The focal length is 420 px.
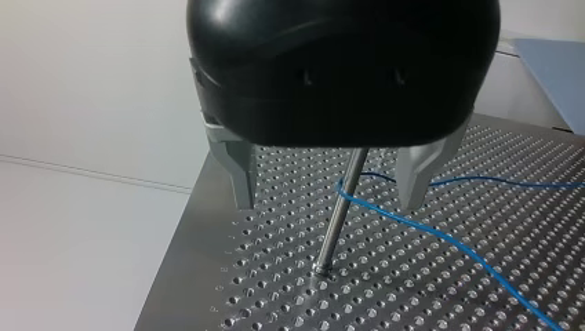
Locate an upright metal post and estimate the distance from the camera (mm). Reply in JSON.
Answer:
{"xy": [338, 214], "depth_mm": 332}

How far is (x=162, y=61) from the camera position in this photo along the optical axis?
1.218 metres

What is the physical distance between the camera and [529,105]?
125.9 cm

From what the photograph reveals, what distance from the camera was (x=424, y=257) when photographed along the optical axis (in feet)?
1.357

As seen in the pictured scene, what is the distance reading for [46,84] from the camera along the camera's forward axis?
4.163ft

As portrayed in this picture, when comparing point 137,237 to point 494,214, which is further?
point 137,237

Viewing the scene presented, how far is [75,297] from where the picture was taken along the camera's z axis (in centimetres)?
105.1

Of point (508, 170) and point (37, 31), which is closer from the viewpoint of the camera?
point (508, 170)

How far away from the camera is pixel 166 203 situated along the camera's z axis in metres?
1.408

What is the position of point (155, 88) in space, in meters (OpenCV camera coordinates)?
(-0.428, -0.270, 1.265)

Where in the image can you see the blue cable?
[443, 236]

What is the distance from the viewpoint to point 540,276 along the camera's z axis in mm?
424

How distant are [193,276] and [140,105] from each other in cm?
108.8

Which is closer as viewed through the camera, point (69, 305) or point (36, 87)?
point (69, 305)

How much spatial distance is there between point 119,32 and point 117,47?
4.5 centimetres

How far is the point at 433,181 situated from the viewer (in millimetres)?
543

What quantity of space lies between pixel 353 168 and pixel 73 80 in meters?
1.219

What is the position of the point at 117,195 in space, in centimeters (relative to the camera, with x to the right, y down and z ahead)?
(-59.5, 5.5, 139.6)

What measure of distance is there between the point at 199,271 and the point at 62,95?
1188 mm
